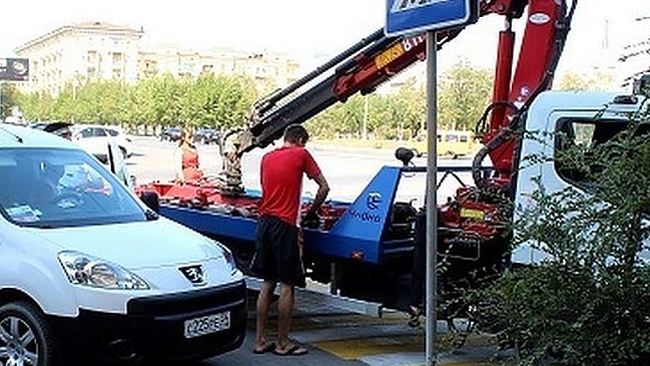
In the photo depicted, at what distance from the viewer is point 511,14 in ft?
34.6

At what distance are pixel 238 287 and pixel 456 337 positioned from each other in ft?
8.29

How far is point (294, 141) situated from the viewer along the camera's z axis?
957cm

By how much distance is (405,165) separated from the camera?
9.42 meters

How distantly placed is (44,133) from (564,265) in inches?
212

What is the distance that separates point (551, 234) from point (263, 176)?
425 cm

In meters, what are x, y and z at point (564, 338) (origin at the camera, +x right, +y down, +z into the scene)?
(1.11, 0.72, 5.23)

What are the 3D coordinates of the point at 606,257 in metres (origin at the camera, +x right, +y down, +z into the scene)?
(1.31, 0.34, 5.23)

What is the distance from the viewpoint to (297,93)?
485 inches

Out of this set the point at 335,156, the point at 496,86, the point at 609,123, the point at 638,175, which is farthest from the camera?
the point at 335,156

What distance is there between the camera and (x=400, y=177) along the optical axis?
936cm

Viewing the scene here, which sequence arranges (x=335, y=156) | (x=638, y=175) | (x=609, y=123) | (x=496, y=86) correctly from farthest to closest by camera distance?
(x=335, y=156) > (x=496, y=86) > (x=609, y=123) > (x=638, y=175)

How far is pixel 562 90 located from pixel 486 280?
3176 mm

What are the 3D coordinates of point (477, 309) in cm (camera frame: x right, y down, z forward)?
(82, 68, 601)

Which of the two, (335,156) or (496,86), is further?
(335,156)

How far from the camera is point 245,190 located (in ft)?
41.0

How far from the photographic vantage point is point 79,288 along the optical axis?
7.24 m

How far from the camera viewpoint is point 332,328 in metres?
10.8

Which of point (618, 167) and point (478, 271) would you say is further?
point (478, 271)

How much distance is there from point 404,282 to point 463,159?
6.49 feet

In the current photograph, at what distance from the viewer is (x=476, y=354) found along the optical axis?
979cm

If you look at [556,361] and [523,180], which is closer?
[556,361]

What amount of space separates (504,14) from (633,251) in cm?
568
